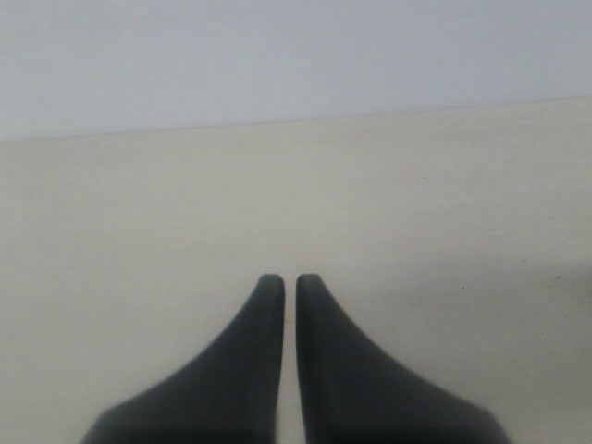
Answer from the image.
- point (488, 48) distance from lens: 607 millimetres
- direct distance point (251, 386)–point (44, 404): 315 millimetres
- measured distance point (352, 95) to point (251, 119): 151 millimetres
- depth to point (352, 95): 647 millimetres
